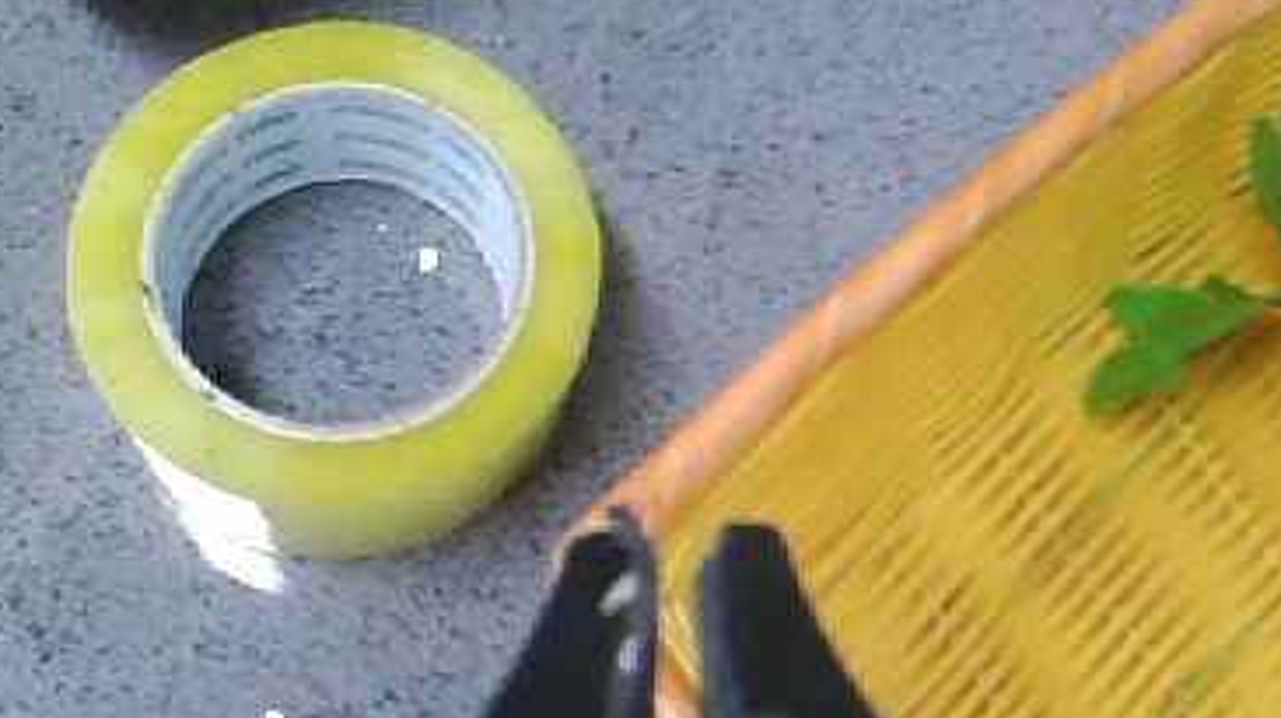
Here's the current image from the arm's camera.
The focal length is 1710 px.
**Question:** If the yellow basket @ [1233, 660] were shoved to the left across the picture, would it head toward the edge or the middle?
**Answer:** The middle.

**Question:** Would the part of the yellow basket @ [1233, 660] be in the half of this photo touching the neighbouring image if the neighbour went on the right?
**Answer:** Yes.

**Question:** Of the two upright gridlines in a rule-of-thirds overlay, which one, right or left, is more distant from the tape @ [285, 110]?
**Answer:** Right.

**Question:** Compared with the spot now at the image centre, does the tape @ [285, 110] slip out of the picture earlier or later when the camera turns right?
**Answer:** Earlier.

